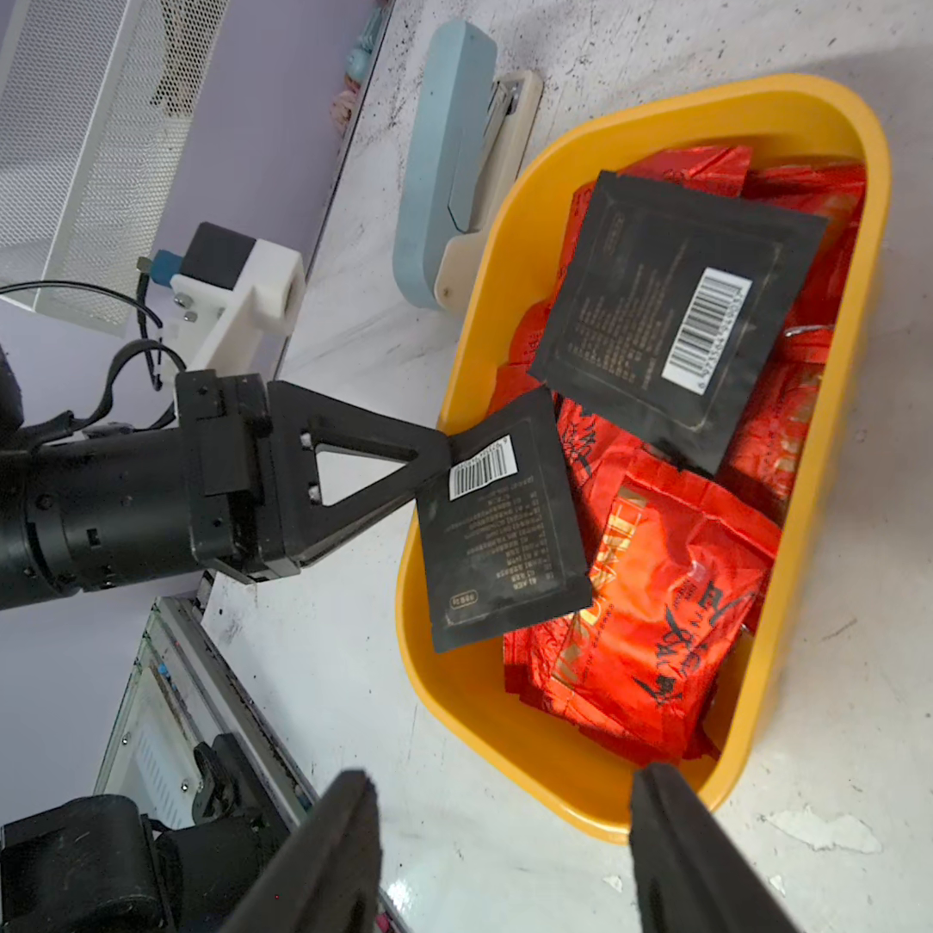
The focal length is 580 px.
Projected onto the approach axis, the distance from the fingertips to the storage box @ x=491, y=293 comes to twenty-two centimetres.
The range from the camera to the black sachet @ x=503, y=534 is twenty-four centimetres.
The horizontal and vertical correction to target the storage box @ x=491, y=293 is one centimetre to the left and three centimetres up.
